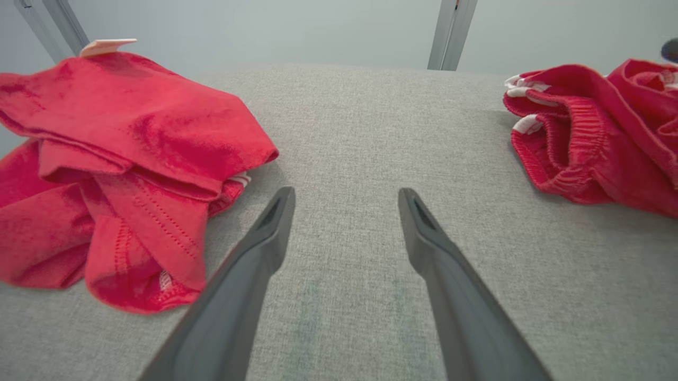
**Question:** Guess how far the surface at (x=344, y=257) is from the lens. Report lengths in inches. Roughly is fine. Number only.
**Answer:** 6

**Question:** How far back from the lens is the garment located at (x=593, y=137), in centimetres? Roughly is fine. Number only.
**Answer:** 15

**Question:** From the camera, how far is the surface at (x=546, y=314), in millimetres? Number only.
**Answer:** 134

